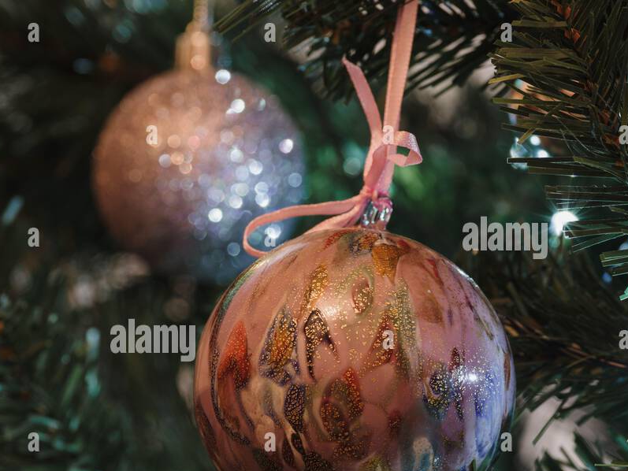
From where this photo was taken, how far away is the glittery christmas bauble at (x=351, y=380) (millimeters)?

349mm

